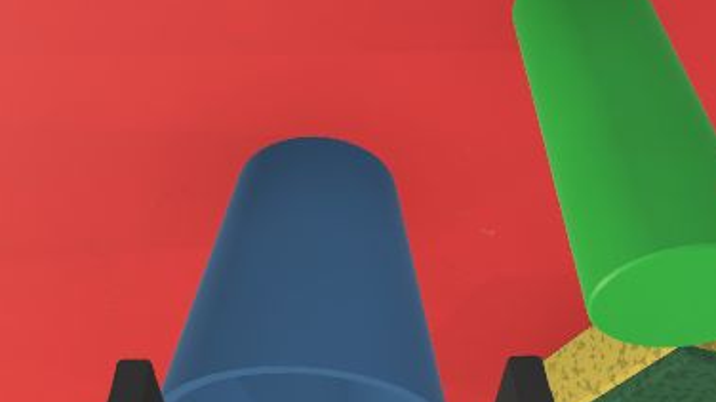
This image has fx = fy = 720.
Prompt: What is the distance that the fingertips are from the sponge located at 669,391 in inches? Digits only.
Response: 7.4

Prompt: What is the current distance between the fingertips and the cylinder located at 638,164 in inches? Digits only.
Response: 2.6

Prompt: Along the approach direction, how far must the gripper still advance to reach the cup located at 309,309 in inches? Digits only.
Response: 1.4

